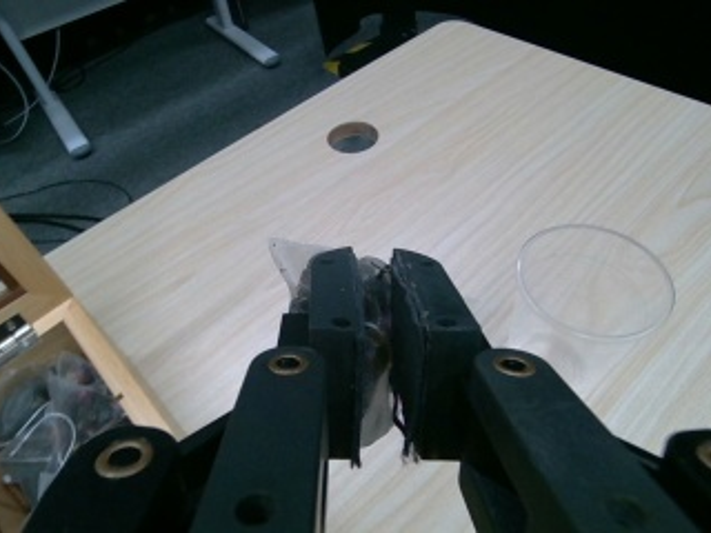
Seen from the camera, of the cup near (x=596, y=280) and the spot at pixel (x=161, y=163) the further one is the spot at pixel (x=161, y=163).
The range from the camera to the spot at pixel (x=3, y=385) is 0.252 m.
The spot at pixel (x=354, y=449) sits 0.085 m from the camera.
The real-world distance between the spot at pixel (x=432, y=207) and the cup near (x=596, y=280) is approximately 0.160 m.
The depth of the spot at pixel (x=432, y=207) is 0.407 m.
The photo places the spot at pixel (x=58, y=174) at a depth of 1.508 m.
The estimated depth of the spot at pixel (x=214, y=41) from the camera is 1.980 m.
